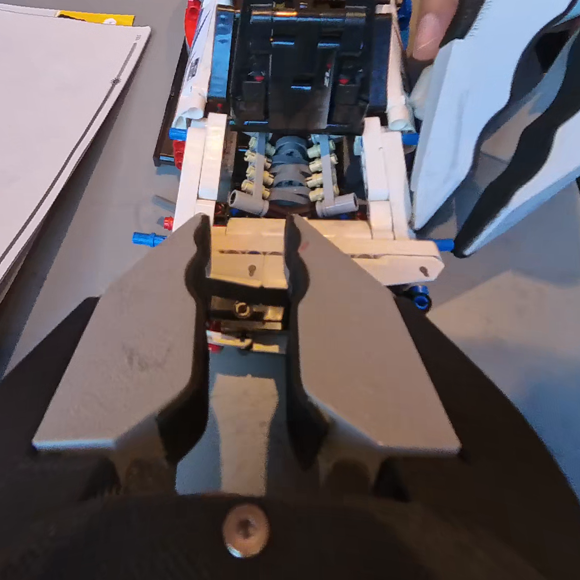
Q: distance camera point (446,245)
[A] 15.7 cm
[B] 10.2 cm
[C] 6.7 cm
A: A
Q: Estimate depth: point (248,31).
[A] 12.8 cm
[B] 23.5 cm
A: A
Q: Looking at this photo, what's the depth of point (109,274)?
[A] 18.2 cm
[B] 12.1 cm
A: A
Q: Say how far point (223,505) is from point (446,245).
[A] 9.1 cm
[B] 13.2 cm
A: B
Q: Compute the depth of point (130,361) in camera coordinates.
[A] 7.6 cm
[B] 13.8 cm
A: A
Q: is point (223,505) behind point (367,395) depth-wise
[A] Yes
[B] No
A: B
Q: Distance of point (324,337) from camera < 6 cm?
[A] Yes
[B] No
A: B
